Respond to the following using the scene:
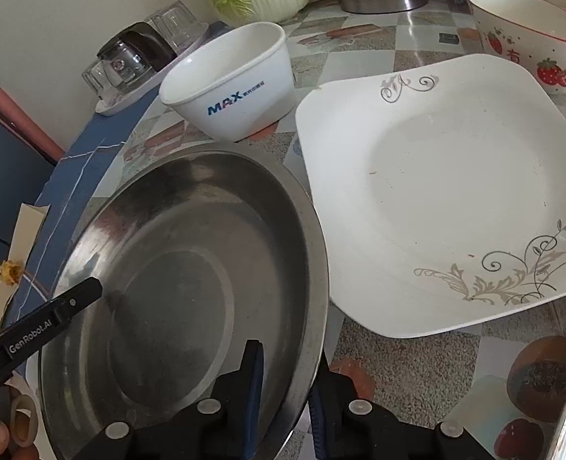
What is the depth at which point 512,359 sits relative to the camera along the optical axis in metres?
0.094

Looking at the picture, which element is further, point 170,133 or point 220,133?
point 170,133

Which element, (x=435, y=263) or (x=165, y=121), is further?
(x=165, y=121)

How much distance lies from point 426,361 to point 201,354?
11.4cm

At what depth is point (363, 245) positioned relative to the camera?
13.5 centimetres

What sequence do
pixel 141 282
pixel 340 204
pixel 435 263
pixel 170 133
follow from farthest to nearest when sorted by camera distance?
pixel 170 133, pixel 141 282, pixel 340 204, pixel 435 263

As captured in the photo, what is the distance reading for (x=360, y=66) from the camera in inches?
9.29

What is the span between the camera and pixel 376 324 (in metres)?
0.099

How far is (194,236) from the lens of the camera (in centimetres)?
19.1

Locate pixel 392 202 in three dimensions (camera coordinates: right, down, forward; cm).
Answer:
(5.7, -1.6, 15.0)

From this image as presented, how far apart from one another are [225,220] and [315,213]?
7.4 centimetres

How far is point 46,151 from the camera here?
43.20 inches

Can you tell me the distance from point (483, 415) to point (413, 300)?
0.062 meters

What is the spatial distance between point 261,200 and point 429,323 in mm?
108

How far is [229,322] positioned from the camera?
151 mm

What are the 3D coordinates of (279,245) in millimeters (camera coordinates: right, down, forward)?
(-2, 8, 157)

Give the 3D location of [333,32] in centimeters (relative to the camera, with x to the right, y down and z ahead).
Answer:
(5.7, -23.2, 29.2)

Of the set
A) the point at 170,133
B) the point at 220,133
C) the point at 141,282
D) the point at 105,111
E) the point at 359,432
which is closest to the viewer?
the point at 359,432

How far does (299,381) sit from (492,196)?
0.428 ft

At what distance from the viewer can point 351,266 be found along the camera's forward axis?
12.3cm

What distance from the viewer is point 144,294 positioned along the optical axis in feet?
0.617

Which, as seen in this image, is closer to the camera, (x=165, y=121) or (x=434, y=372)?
(x=434, y=372)

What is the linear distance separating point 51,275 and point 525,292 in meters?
0.412
